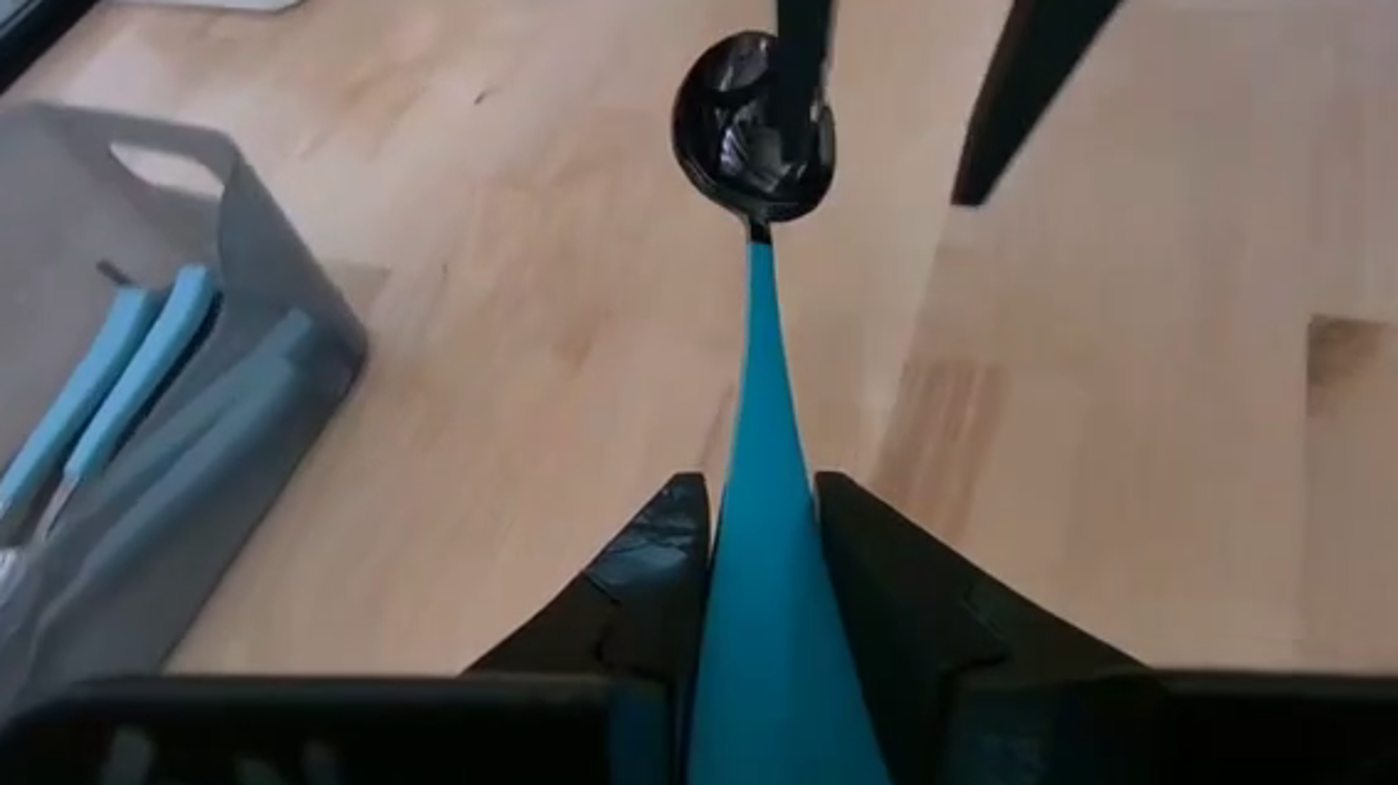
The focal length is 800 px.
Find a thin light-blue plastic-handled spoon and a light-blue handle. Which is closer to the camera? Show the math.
Thin light-blue plastic-handled spoon: at (784, 754), depth ≈ 7.5 cm
Light-blue handle: at (191, 299), depth ≈ 29.7 cm
Depths: 7.5 < 29.7
Answer: thin light-blue plastic-handled spoon
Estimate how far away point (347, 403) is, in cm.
26.8
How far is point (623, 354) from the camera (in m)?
0.25
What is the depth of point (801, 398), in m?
0.23
